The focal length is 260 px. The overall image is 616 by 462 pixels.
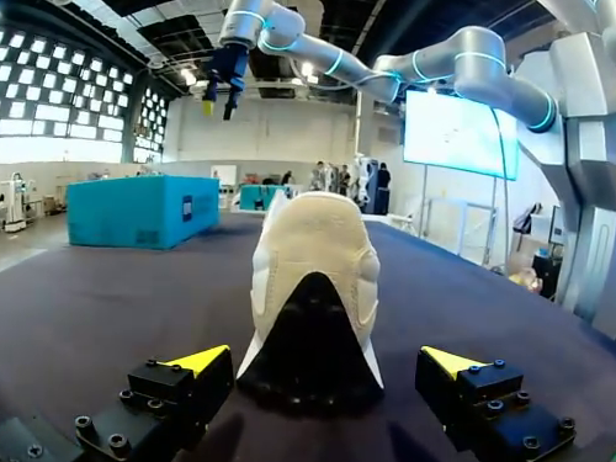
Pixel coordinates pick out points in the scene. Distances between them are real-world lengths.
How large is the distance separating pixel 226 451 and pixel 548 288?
8.741 ft

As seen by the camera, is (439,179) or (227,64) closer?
(227,64)

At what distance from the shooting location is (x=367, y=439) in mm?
103

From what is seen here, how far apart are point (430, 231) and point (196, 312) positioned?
4.281 metres

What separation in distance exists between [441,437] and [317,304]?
0.107 meters

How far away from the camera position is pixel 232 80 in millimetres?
521

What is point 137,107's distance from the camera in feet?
15.944

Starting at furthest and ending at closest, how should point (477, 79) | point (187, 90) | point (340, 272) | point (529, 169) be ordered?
point (187, 90), point (529, 169), point (477, 79), point (340, 272)

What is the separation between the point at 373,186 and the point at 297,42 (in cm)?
369.5

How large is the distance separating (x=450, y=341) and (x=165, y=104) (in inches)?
308.99

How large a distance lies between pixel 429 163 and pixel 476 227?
68.47 inches

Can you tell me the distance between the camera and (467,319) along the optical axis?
0.784 ft

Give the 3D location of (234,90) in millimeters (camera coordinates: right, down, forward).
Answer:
(-185, -350, 562)

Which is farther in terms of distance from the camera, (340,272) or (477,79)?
(477,79)

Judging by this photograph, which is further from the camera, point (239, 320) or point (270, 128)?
point (270, 128)

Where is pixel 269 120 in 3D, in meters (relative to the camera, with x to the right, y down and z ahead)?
(-1.063, -2.968, 6.484)

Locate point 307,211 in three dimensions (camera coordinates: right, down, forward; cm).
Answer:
(0.0, -0.9, 12.5)

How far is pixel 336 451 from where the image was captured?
9.5cm

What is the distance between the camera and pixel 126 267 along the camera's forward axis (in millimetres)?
326

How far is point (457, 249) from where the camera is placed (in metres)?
3.033

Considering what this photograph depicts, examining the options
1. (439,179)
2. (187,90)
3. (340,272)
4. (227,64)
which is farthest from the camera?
(187,90)

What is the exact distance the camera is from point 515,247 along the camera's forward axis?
2.294m

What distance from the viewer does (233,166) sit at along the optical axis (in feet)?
21.191
